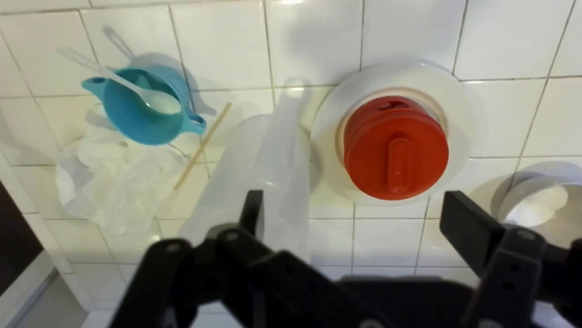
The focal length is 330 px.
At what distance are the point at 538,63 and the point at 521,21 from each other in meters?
0.059

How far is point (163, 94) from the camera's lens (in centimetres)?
42.9

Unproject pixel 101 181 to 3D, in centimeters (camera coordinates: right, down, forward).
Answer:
(-29.7, 2.6, 52.0)

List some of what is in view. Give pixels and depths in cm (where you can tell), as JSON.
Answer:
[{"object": "pitcher", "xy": [282, 154]}, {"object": "lid", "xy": [372, 159], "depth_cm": 37.8}]

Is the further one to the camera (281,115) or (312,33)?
(281,115)

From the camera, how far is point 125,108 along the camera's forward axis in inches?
16.47

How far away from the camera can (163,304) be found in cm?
8.4

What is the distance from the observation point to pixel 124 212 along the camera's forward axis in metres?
0.532

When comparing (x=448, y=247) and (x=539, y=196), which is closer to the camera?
(x=539, y=196)

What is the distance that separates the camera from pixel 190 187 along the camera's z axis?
1.755ft

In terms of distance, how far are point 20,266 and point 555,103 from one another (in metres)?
2.658

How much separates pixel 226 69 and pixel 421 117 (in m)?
0.244

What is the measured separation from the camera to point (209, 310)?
2.319 feet

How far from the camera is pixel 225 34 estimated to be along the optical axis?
0.404 m

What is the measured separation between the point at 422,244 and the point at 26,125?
2.131 feet

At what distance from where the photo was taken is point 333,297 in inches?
3.11

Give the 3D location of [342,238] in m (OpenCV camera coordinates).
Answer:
(0.086, 0.125, 0.573)

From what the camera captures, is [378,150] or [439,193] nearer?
[378,150]
